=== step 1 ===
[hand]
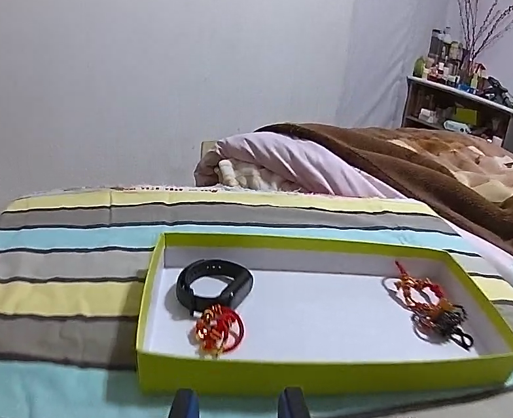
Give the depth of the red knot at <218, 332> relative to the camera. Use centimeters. 25.3 cm
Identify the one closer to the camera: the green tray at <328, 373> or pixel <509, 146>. the green tray at <328, 373>
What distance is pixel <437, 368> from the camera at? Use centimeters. 22.7 cm
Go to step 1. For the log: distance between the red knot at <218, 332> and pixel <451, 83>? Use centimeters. 258.9 cm
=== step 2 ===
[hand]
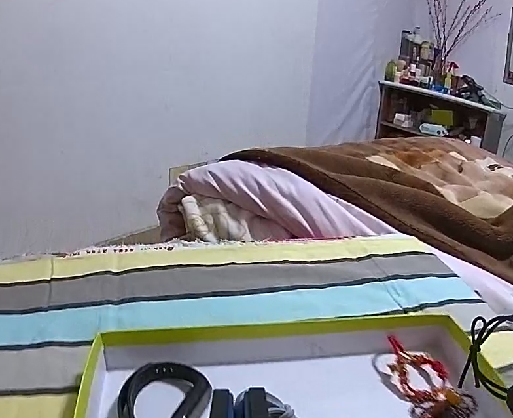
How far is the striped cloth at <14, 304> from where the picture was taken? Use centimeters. 31.5 cm
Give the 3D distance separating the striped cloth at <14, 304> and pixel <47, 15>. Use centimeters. 101.0 cm
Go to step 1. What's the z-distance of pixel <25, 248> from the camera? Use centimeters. 34.7 cm
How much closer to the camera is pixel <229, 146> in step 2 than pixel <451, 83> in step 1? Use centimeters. 67.4 cm
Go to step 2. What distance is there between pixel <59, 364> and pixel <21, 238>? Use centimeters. 103.9 cm
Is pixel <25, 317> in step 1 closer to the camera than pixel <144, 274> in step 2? yep
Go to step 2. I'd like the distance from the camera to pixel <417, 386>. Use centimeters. 25.9 cm
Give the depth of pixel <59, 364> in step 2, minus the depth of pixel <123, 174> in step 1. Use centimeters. -111.2 cm
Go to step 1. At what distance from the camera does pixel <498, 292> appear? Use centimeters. 36.9 cm
